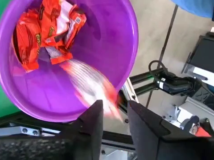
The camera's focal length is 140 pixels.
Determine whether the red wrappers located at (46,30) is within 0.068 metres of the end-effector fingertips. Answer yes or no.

No.

